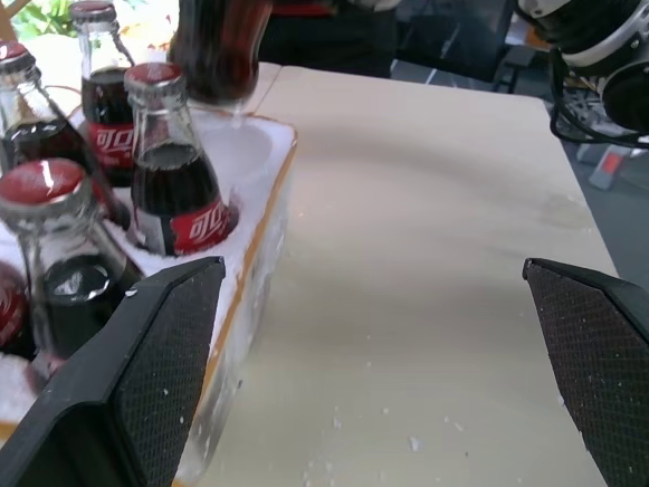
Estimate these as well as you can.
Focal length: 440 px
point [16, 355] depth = 0.210 m
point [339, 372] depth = 0.300 m
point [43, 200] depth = 0.149 m
